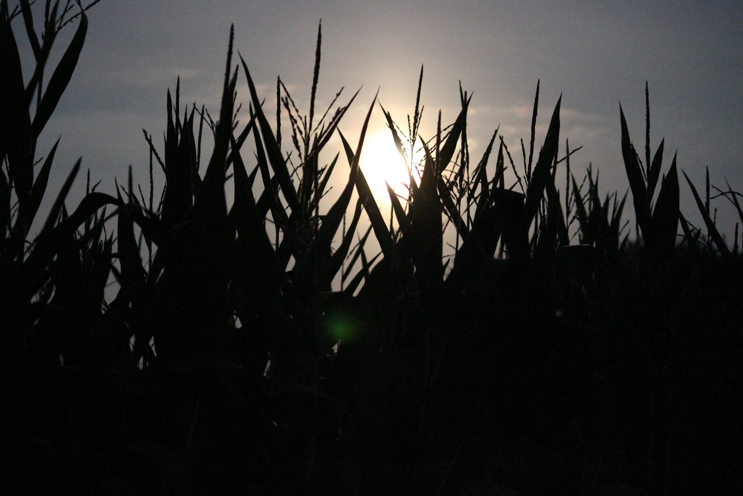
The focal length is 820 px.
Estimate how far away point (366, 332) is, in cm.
185.6
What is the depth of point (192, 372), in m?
1.752
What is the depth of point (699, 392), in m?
1.999
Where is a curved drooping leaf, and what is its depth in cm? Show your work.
Location: (343, 197)
Opposite edges: (321, 249), (376, 97)
Size in the image = √((376 − 321)² + (249 − 97)²) = 162 px
Physical size ≈ 37.5 cm
Depth = focal length × physical size ÷ size in the image = 820 × 37.5 ÷ 162 = 189.8 cm
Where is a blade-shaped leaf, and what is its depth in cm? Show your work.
Location: (273, 147)
Opposite edges: (240, 55), (295, 210)
Size in the image = √((295 − 240)² + (210 − 55)²) = 164 px
Physical size ≈ 39.6 cm
Depth = focal length × physical size ÷ size in the image = 820 × 39.6 ÷ 164 = 198.0 cm
